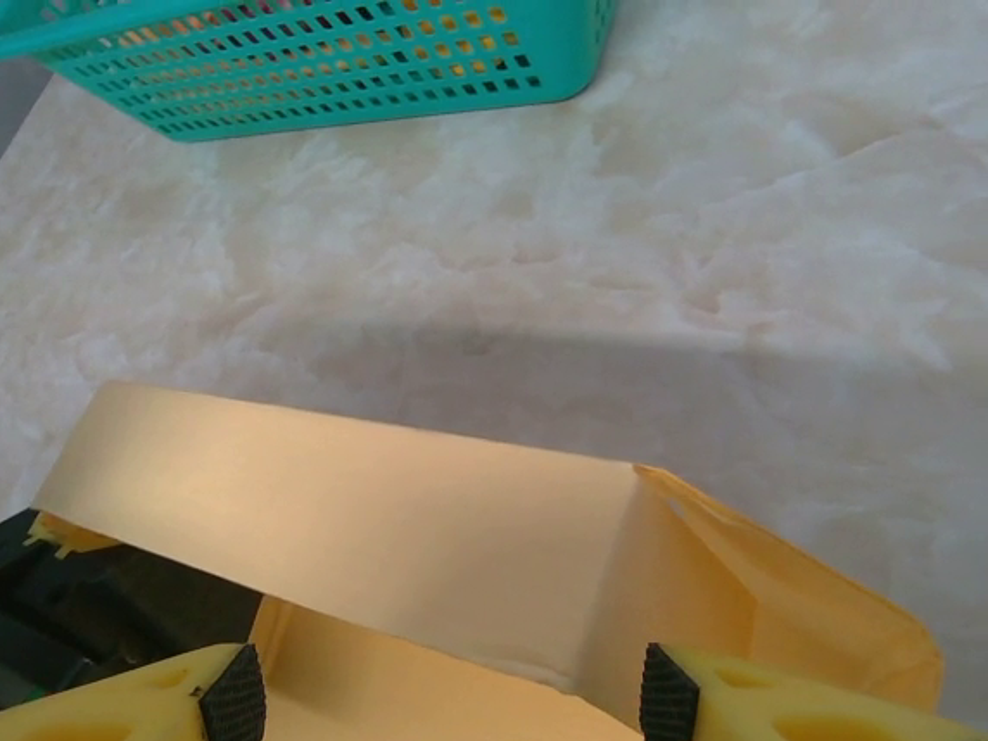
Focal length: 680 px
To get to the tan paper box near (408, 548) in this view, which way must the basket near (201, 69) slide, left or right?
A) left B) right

B

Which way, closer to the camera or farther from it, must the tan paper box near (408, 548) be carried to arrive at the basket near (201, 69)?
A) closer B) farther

B

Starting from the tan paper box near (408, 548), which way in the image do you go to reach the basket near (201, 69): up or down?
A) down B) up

B

